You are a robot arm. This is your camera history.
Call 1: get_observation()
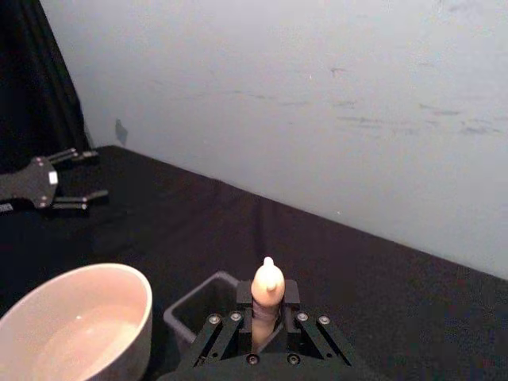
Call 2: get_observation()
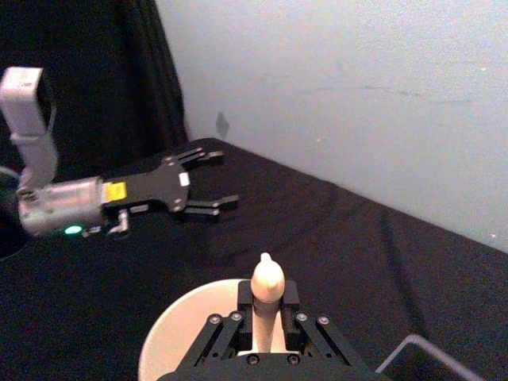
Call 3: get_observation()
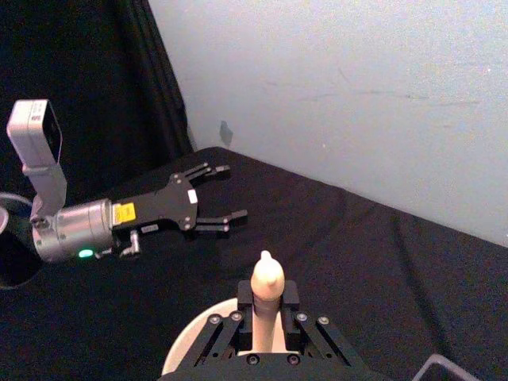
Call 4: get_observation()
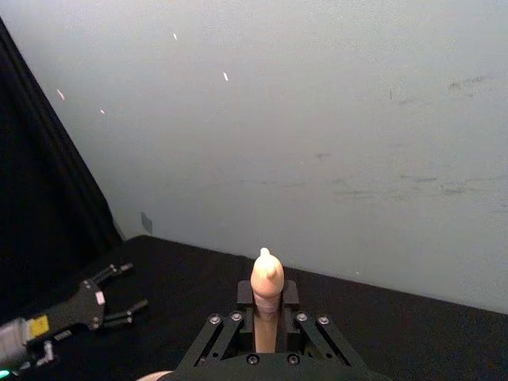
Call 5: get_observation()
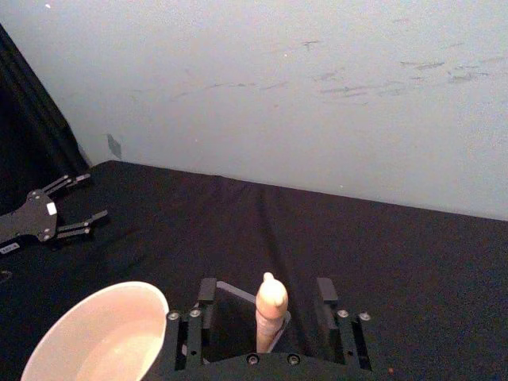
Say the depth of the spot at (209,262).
16.7 inches.
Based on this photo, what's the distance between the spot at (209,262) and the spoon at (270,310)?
10.6 inches.
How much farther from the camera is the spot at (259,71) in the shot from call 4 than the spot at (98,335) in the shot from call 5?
4.5 inches.
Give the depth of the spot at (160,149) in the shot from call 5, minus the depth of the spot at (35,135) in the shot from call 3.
18.6 inches.
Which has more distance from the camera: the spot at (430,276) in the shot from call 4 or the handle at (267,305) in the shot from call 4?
The spot at (430,276) in the shot from call 4.
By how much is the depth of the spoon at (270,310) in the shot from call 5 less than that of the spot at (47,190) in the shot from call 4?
30.7 inches.
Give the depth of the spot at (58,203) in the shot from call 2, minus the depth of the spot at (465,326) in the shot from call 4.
-2.2 inches.
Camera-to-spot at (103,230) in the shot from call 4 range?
40.3 inches.
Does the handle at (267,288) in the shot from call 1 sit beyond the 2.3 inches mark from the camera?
Yes.
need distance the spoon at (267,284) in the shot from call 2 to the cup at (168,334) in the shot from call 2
7.0 inches.
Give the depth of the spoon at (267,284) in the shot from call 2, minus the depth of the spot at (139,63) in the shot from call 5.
-17.0 inches.
